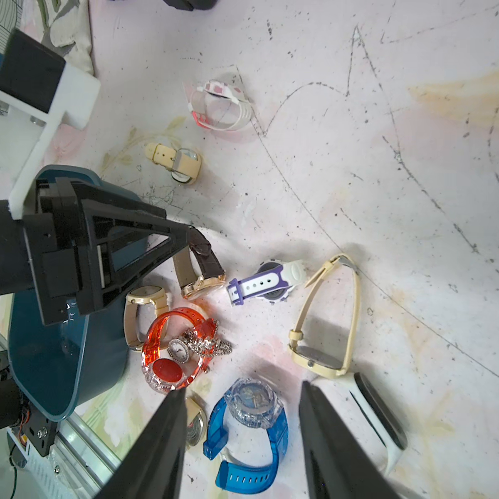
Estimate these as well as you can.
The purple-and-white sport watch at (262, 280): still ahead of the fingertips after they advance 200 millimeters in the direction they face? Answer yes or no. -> no
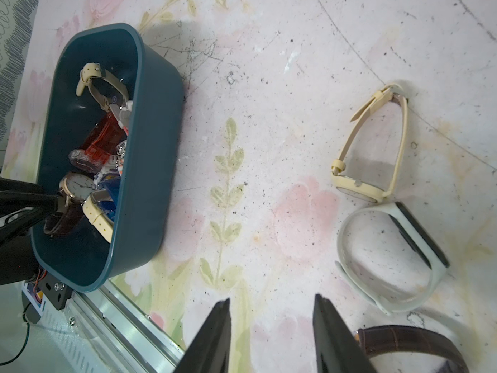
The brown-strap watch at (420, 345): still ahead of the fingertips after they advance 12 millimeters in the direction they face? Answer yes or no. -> yes
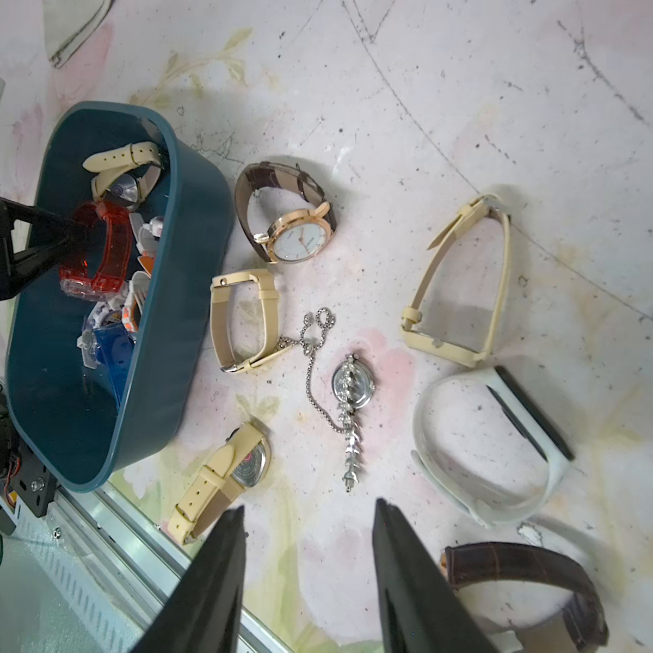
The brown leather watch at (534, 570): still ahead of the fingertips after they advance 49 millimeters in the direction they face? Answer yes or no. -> no
